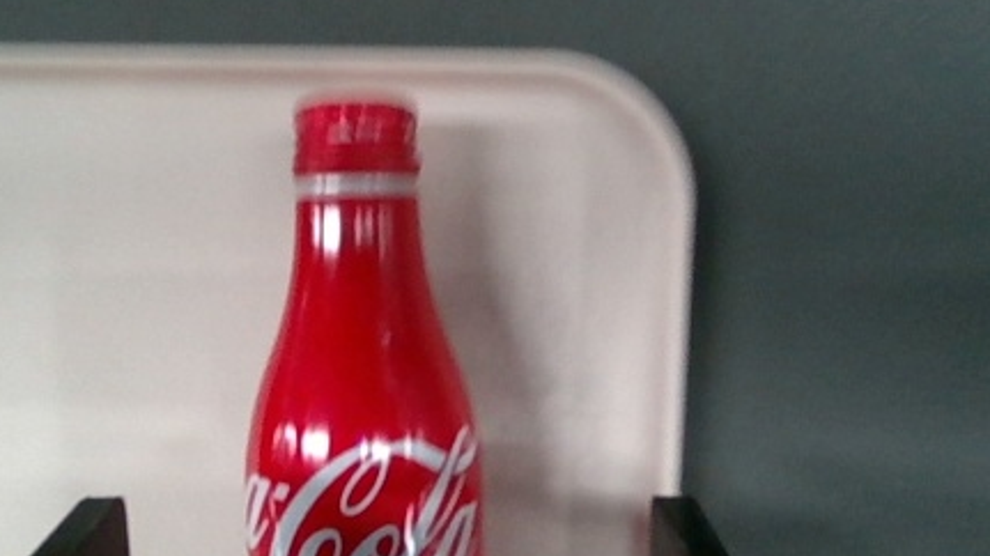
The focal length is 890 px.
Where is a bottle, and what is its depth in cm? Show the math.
Pixel: (361, 451)
Endpoints: (251, 428), (474, 428)
Size in the image = 474 - 251 = 223 px
Real size ≈ 4.9 cm
Distance from the camera = focal length × real size / size in the image = 890 × 4.9 / 223 = 19.6 cm
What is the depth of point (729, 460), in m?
0.22
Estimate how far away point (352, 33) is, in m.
0.24
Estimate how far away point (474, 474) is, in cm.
19.2
